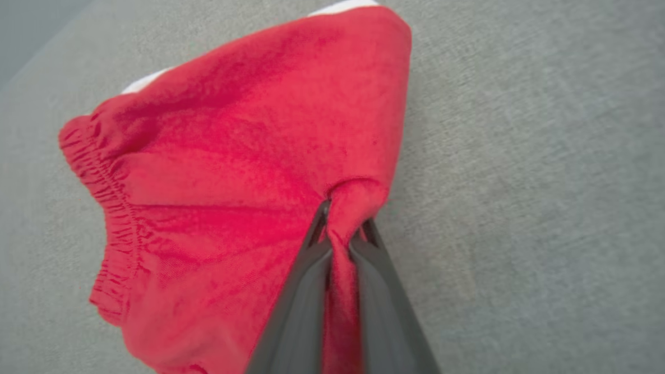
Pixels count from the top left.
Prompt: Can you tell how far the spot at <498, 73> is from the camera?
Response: About 0.129 m.

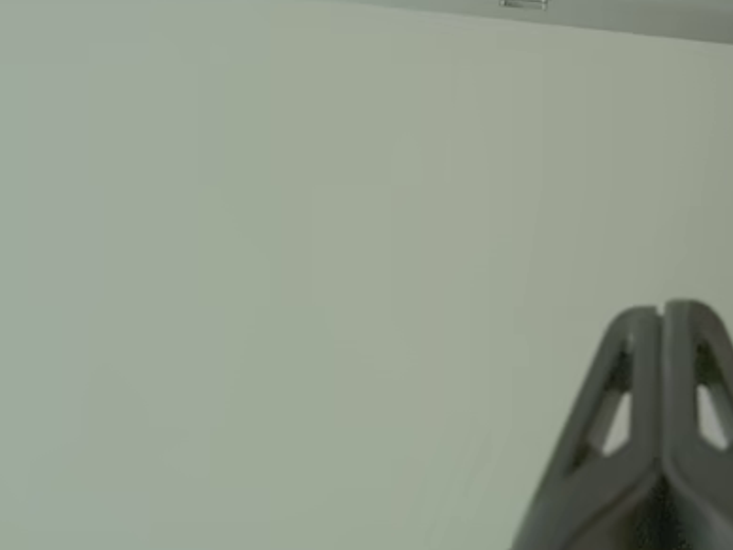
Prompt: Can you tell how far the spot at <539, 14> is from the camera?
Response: About 0.646 m.

